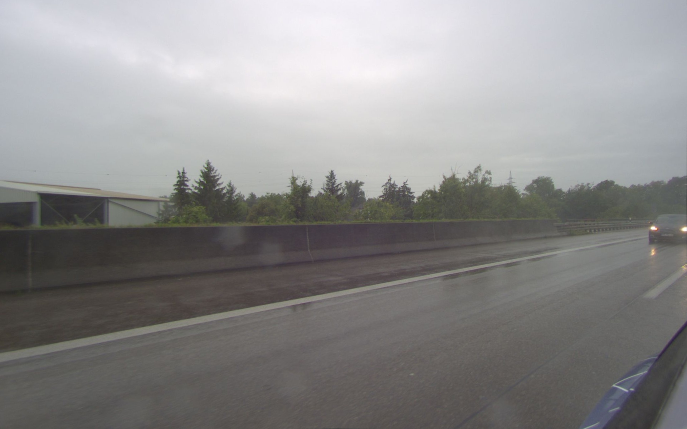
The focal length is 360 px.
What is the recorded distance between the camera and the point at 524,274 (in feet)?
28.0

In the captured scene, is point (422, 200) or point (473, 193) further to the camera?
point (422, 200)

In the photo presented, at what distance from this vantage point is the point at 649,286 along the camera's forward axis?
7.21 meters

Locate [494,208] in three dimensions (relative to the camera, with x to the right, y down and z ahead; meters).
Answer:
(15.06, -0.18, 34.35)

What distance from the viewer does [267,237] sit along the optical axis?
33.3ft

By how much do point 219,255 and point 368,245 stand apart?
5.33m

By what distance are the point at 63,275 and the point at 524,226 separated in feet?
69.7

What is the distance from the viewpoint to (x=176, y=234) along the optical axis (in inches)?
340

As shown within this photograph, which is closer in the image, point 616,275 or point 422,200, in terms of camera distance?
point 616,275

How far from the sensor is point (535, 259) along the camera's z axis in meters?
11.4

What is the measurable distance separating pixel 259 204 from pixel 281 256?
63.5 m

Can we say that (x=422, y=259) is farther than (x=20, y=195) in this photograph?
No

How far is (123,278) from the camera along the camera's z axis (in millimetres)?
7648

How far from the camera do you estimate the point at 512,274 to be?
8586mm

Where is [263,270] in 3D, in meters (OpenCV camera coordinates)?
(-2.03, 1.56, 9.60)

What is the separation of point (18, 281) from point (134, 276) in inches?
74.6

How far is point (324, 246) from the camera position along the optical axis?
37.6ft

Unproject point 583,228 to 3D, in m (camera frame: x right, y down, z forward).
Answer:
(19.08, 1.36, 27.68)

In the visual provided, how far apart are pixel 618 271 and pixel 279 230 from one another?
355 inches

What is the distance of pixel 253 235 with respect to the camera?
9896 mm

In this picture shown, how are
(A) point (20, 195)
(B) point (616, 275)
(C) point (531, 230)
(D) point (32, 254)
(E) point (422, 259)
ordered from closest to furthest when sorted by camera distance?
1. (D) point (32, 254)
2. (B) point (616, 275)
3. (E) point (422, 259)
4. (C) point (531, 230)
5. (A) point (20, 195)

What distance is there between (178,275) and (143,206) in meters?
41.8

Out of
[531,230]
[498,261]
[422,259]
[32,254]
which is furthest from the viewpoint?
[531,230]
